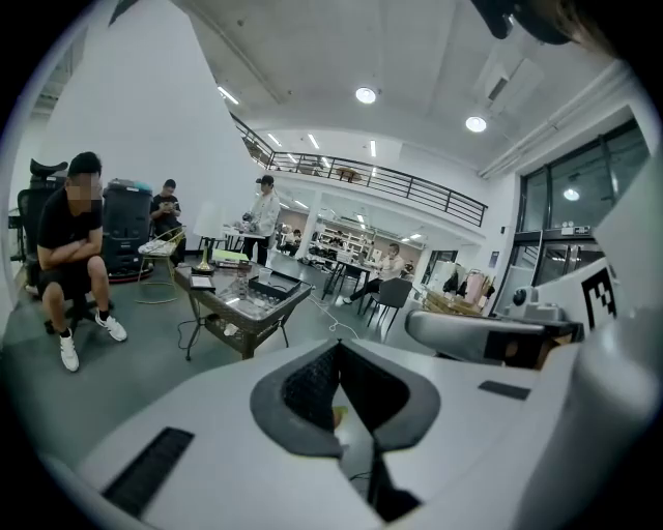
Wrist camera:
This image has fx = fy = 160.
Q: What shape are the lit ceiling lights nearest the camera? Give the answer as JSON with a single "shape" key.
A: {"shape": "round"}
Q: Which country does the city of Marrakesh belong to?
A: Morocco
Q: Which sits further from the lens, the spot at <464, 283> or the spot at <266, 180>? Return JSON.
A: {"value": "spot at <464, 283>"}
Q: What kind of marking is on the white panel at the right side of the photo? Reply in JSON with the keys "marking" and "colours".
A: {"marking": "blocky square pattern, like a fiducial marker", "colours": ["black", "white"]}
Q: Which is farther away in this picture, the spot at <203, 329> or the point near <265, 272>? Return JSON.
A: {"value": "spot at <203, 329>"}
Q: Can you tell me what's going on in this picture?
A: A wide fisheye view from a gripper shows a bright, white-walled workspace with a balcony, where several people are sitting or standing around tables and equipment.
